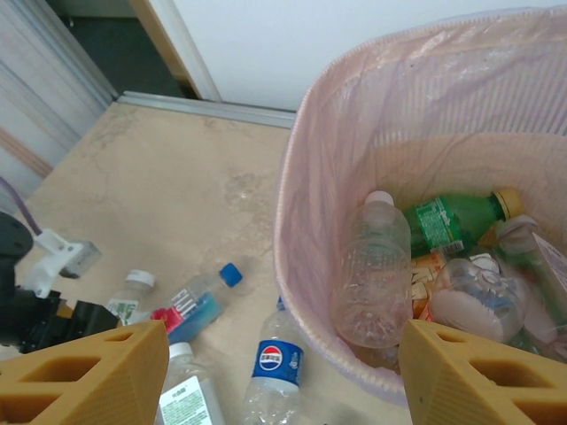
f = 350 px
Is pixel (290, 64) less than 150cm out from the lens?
Yes
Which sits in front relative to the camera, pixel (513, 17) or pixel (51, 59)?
Pixel (513, 17)
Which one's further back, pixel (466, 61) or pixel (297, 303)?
Pixel (466, 61)
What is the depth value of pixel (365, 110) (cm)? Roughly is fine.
29cm
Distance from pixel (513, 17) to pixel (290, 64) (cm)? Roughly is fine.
48cm
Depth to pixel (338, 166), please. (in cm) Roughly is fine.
30cm
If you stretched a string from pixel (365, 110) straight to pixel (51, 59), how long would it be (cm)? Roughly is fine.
82cm
